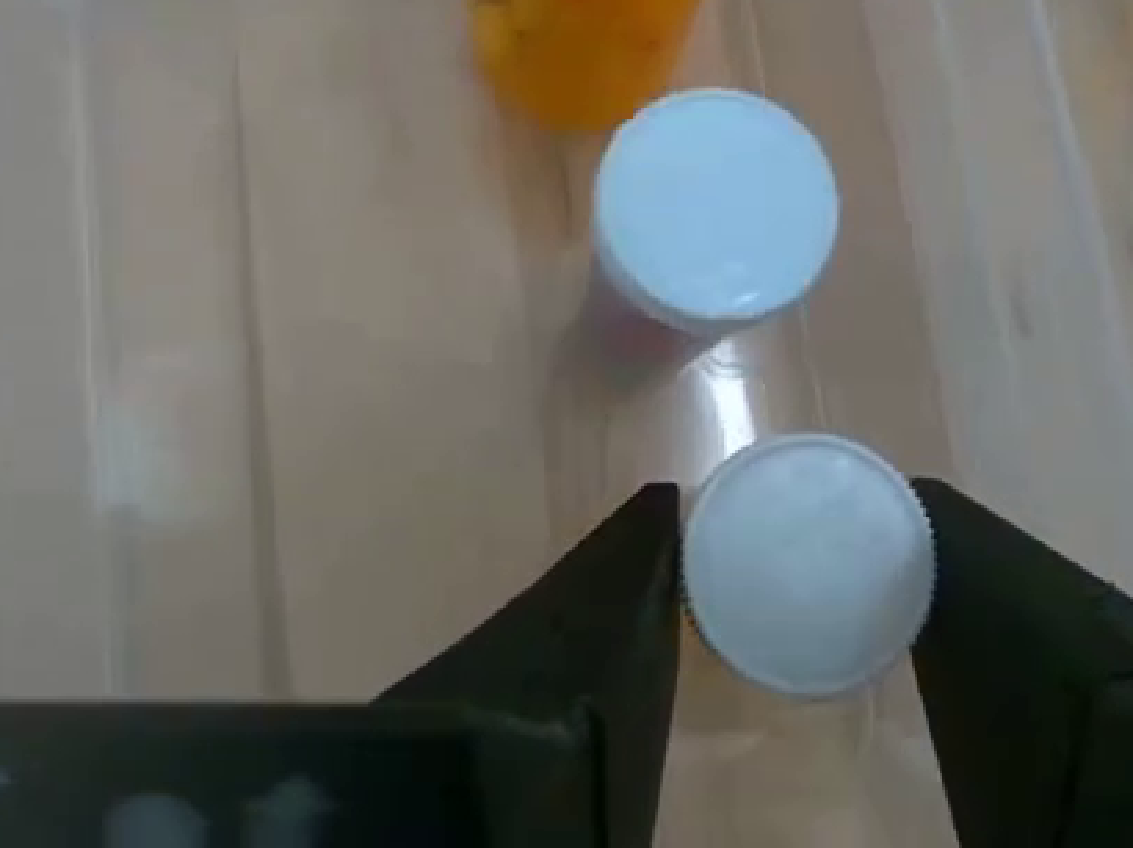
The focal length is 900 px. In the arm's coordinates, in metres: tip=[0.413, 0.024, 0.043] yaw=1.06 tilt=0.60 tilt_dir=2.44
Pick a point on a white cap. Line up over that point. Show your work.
White cap: at (808, 564)
Going straight down, the gripper lands at: (768, 507)
Offset right in the image ≈ -0.001 m
Offset up in the image ≈ -0.007 m
Image right, in the arm's axes = (cos(yaw), sin(yaw)) = (cos(1.06), sin(1.06)) = (0.489, 0.872)
Image up, in the arm's axes = (-sin(yaw), cos(yaw)) = (-0.872, 0.489)
Move = offset right * image right + offset up * image up = -0.001 * (0.489, 0.872) + (-0.007) * (-0.872, 0.489) = (0.006, -0.004) m
New position = tip + move = (0.413, 0.024) + (0.006, -0.004) = (0.419, 0.020) m
Distance to move = sqrt(0.006^2 + (-0.004)^2) = 0.007 m
Lined up before the move (within 0.02 m)? 0.007 < 0.02, so yes
